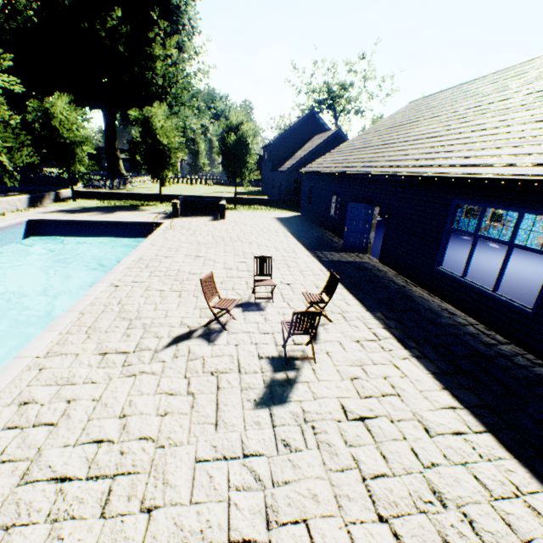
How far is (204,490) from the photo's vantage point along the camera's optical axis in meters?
2.98

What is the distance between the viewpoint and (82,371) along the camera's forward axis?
4.57 metres

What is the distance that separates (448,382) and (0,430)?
6756 mm

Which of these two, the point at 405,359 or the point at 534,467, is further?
the point at 405,359

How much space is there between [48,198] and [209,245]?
56.7 ft

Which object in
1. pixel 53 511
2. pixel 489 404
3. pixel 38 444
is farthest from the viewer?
pixel 489 404

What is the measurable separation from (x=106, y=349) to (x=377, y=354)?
17.2ft

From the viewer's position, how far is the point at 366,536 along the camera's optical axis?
105 inches

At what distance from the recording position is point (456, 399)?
14.6 ft

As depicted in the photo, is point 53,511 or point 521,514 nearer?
point 53,511

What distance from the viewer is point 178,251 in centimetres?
1123

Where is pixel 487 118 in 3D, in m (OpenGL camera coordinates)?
(6.93, 4.92, -8.72)

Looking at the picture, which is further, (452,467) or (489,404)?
(489,404)

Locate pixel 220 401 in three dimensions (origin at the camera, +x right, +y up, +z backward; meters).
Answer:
(-0.78, -1.98, -4.13)

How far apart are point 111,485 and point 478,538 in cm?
384

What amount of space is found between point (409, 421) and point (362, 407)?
2.16 ft

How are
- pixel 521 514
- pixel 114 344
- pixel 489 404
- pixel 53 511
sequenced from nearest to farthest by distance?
pixel 53 511 < pixel 521 514 < pixel 489 404 < pixel 114 344

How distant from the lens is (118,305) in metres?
6.72

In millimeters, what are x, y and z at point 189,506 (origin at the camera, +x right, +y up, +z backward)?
(-856, -2452, -2838)

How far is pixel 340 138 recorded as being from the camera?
2836 cm

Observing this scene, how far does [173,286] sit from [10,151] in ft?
164

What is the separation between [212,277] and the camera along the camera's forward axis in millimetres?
6184

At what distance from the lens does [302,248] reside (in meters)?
12.8
